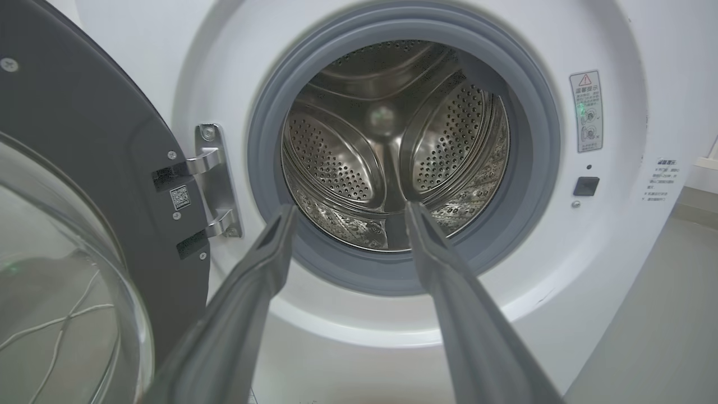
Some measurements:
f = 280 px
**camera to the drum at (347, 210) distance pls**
The depth is 759 millimetres.

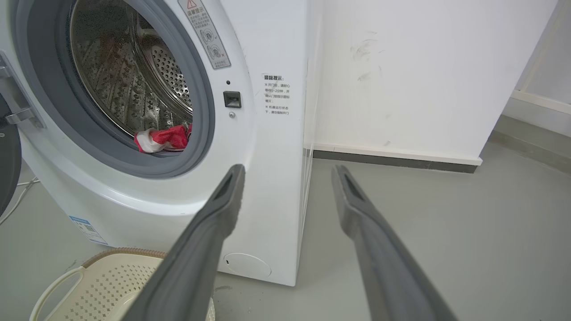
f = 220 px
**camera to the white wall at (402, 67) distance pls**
The depth is 737 millimetres.

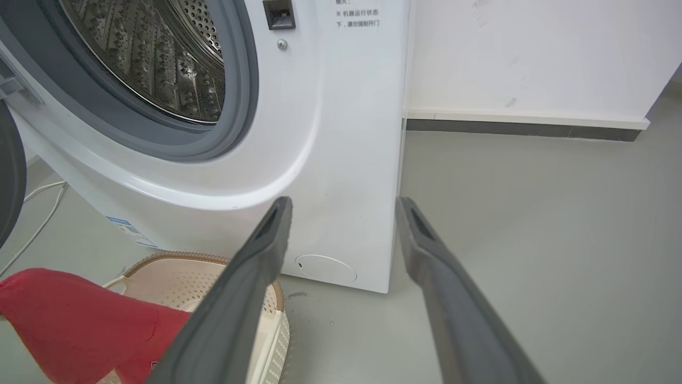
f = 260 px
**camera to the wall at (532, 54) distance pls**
The depth is 653 millimetres.

